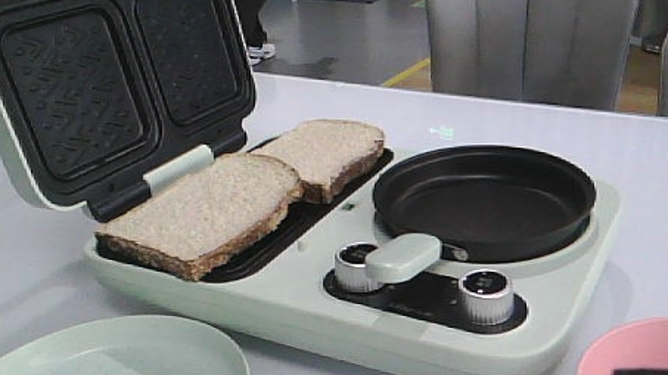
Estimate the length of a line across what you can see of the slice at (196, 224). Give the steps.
Real size ≈ 13.4 cm
Edges: (136, 261), (290, 168)
Size in pixels = √((290 − 136)² + (261 − 168)²) = 180 px
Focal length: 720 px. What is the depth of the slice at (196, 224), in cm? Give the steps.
Distance from the camera = focal length × real size / size in pixels = 720 × 13.4 / 180 = 53.6 cm
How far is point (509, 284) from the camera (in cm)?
42.1
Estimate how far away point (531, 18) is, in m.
1.782
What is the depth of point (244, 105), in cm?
69.7
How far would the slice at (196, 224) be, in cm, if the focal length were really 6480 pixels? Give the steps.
Distance from the camera = focal length × real size / size in pixels = 6480 × 13.4 / 180 = 482.4 cm
